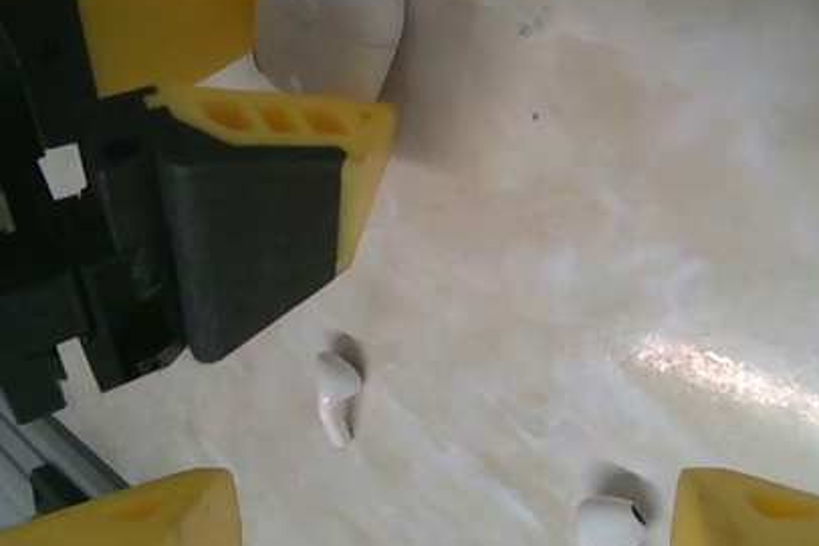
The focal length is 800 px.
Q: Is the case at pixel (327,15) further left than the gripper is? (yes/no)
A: yes
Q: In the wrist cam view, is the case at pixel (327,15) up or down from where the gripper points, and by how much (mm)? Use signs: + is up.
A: 31
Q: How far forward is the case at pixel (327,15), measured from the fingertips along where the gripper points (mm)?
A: 127
